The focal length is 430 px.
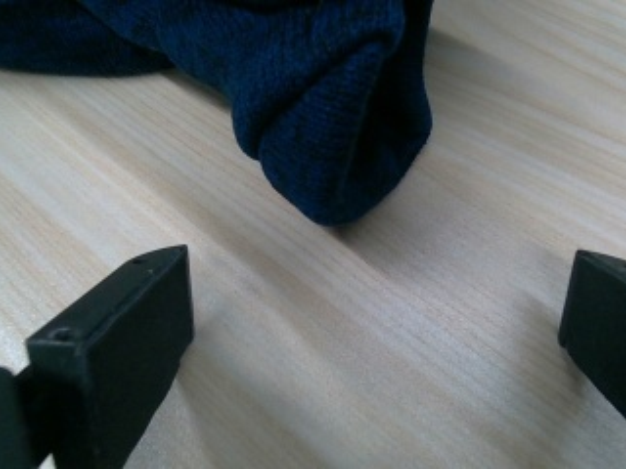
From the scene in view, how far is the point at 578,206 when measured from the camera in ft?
0.37

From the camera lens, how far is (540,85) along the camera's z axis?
5.30 inches

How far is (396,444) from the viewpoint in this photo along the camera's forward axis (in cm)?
8.9

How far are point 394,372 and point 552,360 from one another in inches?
1.46

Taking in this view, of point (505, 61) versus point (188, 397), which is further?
point (505, 61)

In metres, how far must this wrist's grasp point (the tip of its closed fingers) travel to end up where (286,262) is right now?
0.02

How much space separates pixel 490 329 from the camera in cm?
10.0

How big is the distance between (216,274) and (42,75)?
9.9 centimetres

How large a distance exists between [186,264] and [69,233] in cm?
5.4

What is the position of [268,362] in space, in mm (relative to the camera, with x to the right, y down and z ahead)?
(-10, 30, 99)

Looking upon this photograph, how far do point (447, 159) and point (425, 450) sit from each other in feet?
0.26

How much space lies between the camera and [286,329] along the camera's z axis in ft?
0.34

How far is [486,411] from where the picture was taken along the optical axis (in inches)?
3.60

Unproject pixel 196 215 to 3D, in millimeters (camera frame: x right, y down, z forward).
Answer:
(-32, -5, 118)

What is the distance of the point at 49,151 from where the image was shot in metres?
0.13

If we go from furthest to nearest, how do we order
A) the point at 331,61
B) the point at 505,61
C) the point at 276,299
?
the point at 505,61, the point at 276,299, the point at 331,61

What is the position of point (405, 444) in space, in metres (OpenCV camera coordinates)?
(0.020, 0.045, 0.089)

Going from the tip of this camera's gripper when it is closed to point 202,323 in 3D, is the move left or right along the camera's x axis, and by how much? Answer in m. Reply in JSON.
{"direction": "left", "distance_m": 0.041}

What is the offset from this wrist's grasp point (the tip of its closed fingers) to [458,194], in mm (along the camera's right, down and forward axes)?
(26, -18, 5)

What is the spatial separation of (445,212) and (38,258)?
109 millimetres

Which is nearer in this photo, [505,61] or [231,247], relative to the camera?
[231,247]

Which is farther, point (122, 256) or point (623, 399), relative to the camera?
point (122, 256)

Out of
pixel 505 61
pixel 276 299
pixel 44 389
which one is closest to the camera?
pixel 44 389

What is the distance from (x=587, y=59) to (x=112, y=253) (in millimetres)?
162

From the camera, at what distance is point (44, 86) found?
14.3 cm

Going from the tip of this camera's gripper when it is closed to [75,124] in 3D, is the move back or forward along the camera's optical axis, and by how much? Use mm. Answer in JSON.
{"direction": "forward", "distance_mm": 23}

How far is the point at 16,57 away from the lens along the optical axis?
0.14 m
